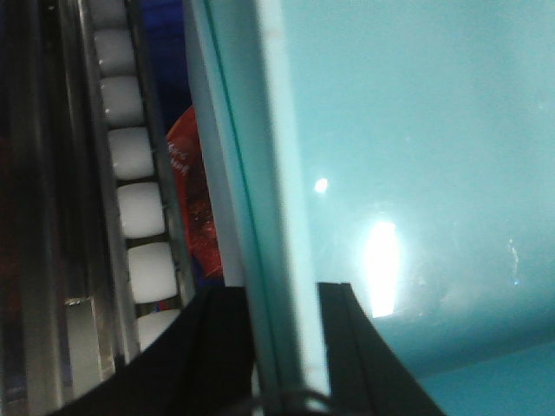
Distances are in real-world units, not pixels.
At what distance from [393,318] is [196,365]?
13.4 centimetres

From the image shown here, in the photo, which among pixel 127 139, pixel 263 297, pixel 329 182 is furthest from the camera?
pixel 127 139

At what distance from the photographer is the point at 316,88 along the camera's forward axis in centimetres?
17.5

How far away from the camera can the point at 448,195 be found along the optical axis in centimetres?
19.5

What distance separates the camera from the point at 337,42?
179 millimetres

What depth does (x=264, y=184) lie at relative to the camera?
83 mm

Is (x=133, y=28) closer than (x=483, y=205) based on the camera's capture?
No

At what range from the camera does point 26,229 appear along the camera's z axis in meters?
0.249

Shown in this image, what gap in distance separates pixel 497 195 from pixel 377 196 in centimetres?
6.8

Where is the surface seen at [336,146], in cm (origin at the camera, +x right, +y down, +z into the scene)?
(2.9, -1.8, 17.7)

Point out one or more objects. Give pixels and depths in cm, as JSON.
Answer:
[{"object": "pale blue bin", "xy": [416, 173], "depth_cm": 18.8}, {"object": "roller track", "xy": [140, 209], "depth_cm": 25.5}]

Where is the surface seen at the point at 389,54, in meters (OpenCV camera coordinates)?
(0.053, -0.059, 0.187)

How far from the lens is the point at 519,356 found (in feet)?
0.685

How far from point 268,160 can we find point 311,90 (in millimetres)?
104

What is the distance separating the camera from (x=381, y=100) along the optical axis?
0.605 ft

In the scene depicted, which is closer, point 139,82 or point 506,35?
point 506,35

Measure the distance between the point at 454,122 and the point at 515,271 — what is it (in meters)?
0.079

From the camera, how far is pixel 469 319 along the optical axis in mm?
201
